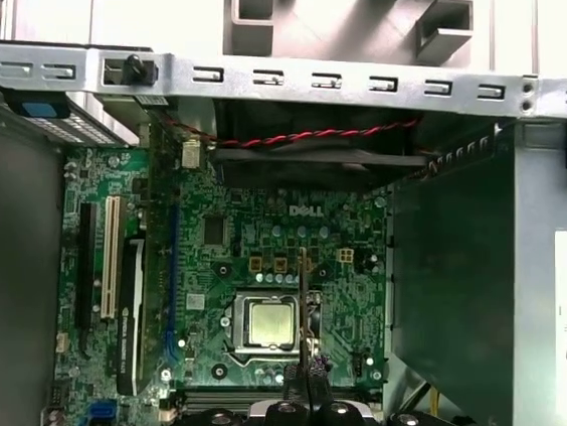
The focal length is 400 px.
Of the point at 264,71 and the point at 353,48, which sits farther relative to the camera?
the point at 353,48

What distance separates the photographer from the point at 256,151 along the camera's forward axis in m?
0.161

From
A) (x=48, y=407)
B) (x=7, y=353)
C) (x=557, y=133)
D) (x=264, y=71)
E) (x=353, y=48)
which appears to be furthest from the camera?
(x=353, y=48)

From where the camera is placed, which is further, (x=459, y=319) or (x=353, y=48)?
(x=353, y=48)

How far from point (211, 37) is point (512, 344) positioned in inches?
11.61

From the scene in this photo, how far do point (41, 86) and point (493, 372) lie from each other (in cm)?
22.1

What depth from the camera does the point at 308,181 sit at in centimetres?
23.5

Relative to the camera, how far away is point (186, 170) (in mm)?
302

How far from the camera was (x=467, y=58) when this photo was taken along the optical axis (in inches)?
13.15

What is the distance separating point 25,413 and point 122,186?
16.4 centimetres

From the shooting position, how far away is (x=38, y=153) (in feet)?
0.876

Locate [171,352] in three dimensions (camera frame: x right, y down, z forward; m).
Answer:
(-0.079, 0.099, 0.278)

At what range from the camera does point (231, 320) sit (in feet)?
0.959

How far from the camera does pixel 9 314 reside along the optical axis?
0.237m

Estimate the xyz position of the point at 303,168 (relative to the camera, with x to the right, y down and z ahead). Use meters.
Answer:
(0.010, -0.022, 0.198)

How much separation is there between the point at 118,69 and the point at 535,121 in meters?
0.170

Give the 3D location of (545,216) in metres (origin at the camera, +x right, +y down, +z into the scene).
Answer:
(0.113, 0.001, 0.171)

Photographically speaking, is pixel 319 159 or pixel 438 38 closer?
pixel 319 159

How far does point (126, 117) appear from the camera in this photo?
218 mm

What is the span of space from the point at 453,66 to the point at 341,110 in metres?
0.223

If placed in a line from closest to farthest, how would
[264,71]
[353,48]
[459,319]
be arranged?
[264,71] → [459,319] → [353,48]

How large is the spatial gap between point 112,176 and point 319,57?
18.7 centimetres

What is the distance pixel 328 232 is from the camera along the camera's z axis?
0.304 m
